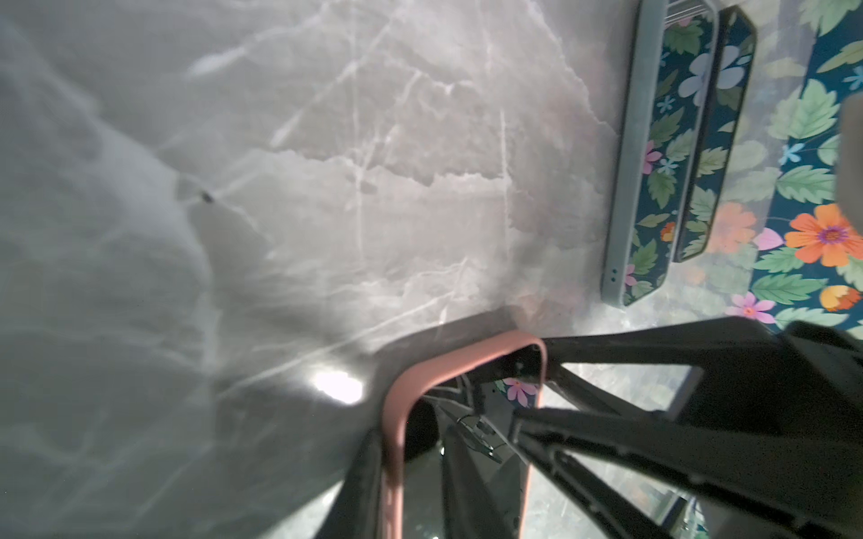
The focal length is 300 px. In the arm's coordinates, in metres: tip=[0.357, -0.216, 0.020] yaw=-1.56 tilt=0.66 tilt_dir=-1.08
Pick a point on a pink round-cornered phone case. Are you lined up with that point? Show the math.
Pink round-cornered phone case: at (392, 420)
Where the gripper would land if it went straight down: (411, 445)
Error right in the image ≈ -0.007 m
Error up in the image ≈ 0.011 m
Image right, in the arm's axes = (cos(yaw), sin(yaw)) = (cos(-1.56), sin(-1.56)) = (0.011, -1.000)
Image up, in the arm's axes = (-sin(yaw), cos(yaw)) = (1.000, 0.011)
Move = error right × image right + error up × image up = -0.007 × (0.011, -1.000) + 0.011 × (1.000, 0.011) = (0.011, 0.007) m
Target = tip + move = (0.357, -0.216) + (0.011, 0.007) = (0.368, -0.209) m
Length of the move = √(0.011² + 0.007²) = 0.013 m
Lined up (within 0.02 m)? 0.013 < 0.02, so yes
